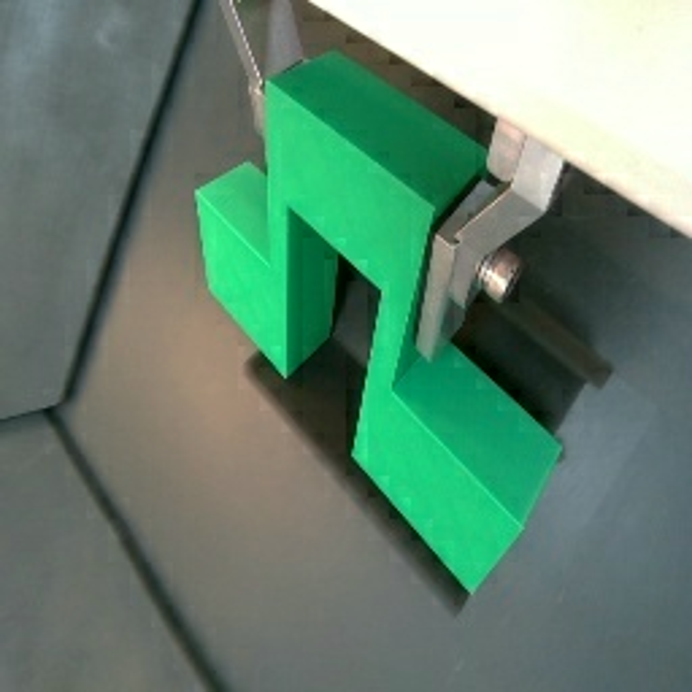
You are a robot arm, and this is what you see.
Any idea how far point (x=133, y=244) is from point (x=601, y=539), in centimeters? Return JSON.
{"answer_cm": 29}
Which is nearer to the camera, would you say: point (x=601, y=539) or point (x=133, y=244)? Return JSON.
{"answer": "point (x=601, y=539)"}
depth from camera for point (x=463, y=625)
[centimeters] Return JSON.
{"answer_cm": 19}
Judging by depth only, is point (x=628, y=220) nearer to the viewer than point (x=131, y=247)? Return JSON.
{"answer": true}
Tell me: point (x=496, y=268) or point (x=477, y=512), which is nearer the camera? Return JSON.
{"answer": "point (x=496, y=268)"}
How far is it from point (x=131, y=247) over to point (x=496, y=268), in centimeters? Return JSON.
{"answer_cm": 26}
I'd like to know the distance between point (x=477, y=512) and point (x=628, y=220). [centimeters] Return JSON.
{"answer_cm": 11}
